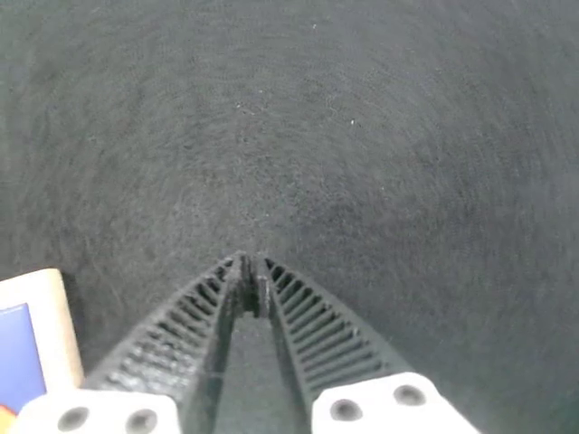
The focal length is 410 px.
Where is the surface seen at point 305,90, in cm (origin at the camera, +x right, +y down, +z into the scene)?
(0.9, -5.2, 17.8)

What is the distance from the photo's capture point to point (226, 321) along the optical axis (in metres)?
0.106

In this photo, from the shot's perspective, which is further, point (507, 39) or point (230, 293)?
point (507, 39)

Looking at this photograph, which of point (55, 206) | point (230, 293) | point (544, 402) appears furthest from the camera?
point (55, 206)

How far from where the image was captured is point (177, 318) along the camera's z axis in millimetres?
98

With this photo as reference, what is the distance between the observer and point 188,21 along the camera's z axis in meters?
0.186

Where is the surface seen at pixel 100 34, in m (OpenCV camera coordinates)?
(-0.082, -0.079, 0.186)

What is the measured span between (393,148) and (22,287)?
6.28 inches

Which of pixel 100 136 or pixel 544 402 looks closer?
pixel 544 402

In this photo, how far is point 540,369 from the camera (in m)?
0.155

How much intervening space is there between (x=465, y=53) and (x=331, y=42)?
2.27 inches

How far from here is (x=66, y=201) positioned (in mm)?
173

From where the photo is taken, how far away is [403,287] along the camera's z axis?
0.162 metres

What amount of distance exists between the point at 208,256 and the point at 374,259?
67mm

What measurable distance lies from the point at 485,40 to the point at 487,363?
0.134m

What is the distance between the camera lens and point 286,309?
0.105 metres

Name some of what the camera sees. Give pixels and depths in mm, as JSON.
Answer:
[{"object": "tray", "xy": [41, 312], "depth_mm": 162}]

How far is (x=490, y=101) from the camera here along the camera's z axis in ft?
0.569
